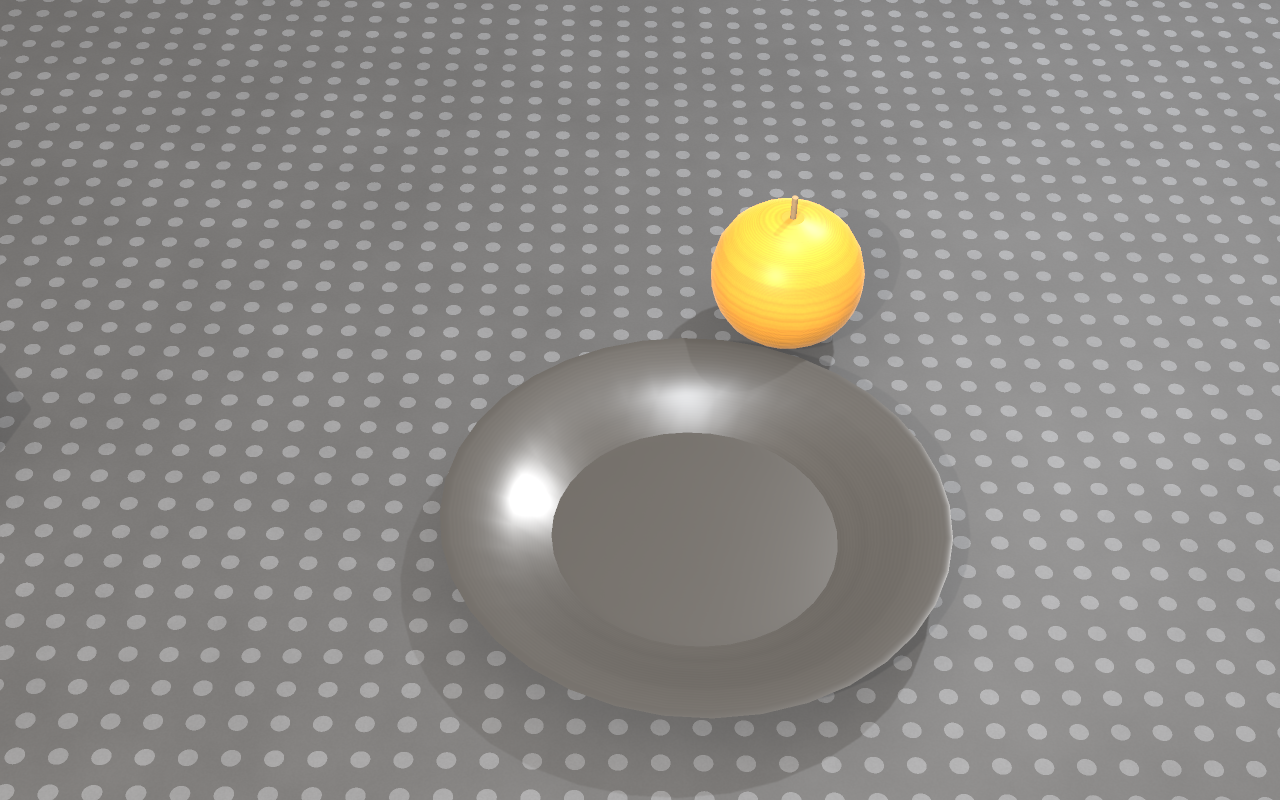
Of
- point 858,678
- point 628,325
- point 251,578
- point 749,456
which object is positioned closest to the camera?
point 858,678

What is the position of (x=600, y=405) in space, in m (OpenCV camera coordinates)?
(-0.015, 0.002, 0.696)

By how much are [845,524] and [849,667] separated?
76 millimetres

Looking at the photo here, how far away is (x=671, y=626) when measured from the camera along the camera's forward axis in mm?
626

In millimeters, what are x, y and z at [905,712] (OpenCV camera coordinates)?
(91, 107, 606)

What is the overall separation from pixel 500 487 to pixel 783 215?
160 millimetres

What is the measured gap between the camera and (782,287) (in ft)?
2.293

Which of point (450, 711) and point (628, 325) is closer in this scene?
point (450, 711)

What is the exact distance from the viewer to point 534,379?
69.6 cm

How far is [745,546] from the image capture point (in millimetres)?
654

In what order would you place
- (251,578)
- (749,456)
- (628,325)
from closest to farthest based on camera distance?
(251,578) → (749,456) → (628,325)

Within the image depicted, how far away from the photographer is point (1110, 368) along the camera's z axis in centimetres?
73.4

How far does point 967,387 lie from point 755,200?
14.7cm

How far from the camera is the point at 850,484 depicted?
67.1cm

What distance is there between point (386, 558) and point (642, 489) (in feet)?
0.327

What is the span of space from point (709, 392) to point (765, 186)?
154mm

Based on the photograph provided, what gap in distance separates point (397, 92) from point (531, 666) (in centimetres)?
37.2

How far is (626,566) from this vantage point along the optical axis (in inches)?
25.41

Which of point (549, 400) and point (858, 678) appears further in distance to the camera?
point (549, 400)

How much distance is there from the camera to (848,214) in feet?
2.642

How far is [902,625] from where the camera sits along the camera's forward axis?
61.2cm

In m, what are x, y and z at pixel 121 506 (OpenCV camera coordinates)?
(-0.195, 0.040, 0.667)
